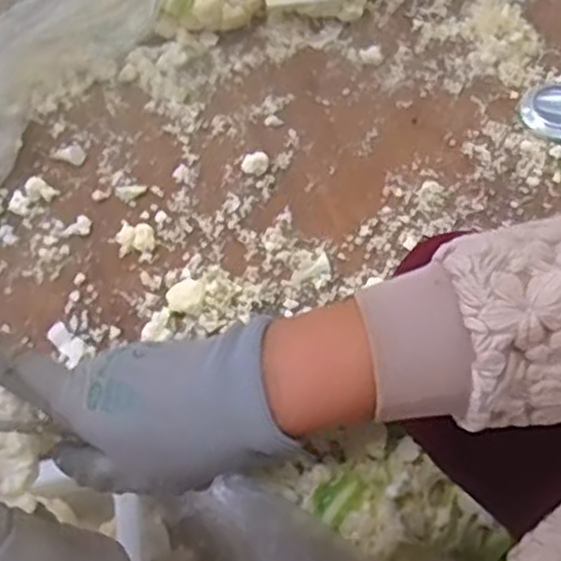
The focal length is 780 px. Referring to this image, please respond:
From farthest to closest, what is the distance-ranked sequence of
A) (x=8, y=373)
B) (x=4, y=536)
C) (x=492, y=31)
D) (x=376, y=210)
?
1. (x=492, y=31)
2. (x=376, y=210)
3. (x=8, y=373)
4. (x=4, y=536)

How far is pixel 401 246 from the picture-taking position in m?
0.576

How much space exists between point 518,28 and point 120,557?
53.7cm

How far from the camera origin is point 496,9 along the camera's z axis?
672 millimetres

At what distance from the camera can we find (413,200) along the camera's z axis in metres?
0.595

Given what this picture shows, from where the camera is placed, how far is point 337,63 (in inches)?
26.28

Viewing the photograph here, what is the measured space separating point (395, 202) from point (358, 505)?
25.7cm

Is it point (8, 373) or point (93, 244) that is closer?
point (8, 373)

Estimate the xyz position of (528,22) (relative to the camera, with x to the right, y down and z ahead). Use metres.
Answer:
(0.216, -0.225, 0.660)

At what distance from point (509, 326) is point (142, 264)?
1.118 ft

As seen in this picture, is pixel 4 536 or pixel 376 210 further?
pixel 376 210

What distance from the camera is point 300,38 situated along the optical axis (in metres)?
0.680

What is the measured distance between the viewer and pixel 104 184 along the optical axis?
2.067ft

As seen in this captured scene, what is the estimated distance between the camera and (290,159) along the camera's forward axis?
62.4 centimetres

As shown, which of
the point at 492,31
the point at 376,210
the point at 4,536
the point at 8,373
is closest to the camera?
the point at 4,536

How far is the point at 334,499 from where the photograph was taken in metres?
0.655

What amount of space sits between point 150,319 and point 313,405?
0.833 feet

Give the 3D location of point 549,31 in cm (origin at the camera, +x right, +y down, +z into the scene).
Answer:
(23.4, -21.7, 65.8)

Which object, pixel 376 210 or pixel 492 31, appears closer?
pixel 376 210

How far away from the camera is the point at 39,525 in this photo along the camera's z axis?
0.329m

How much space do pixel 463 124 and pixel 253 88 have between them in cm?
18.0

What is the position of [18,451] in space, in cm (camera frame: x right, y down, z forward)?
(-11.6, 7.6, 35.6)

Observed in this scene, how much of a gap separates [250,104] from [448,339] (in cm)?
37.9
